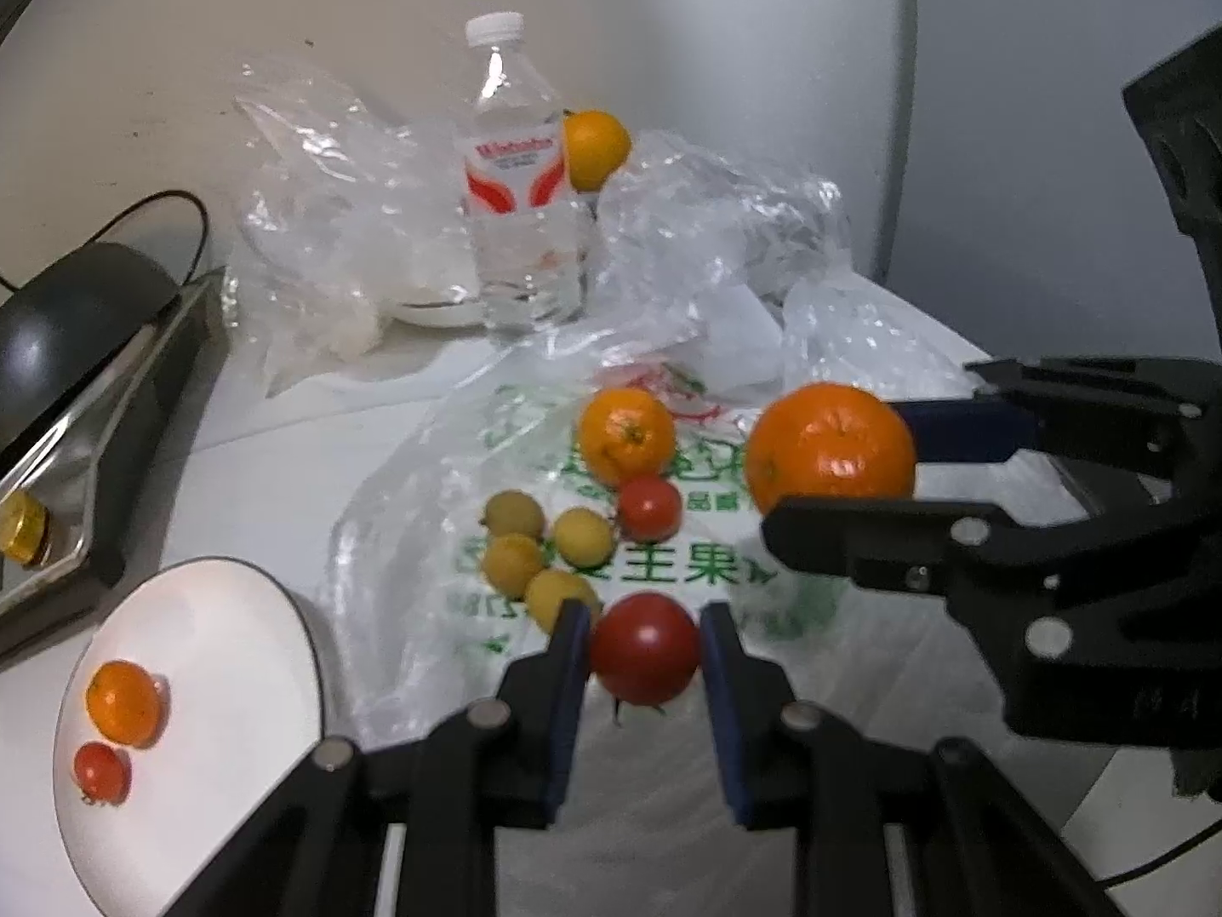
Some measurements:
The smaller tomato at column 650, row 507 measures 3 cm across.
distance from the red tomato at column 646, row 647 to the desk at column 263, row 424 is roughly 34 cm
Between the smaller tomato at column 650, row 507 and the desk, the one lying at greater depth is the desk.
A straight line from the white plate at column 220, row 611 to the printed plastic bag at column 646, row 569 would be 19 cm long.
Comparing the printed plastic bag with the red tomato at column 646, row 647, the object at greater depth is the printed plastic bag.
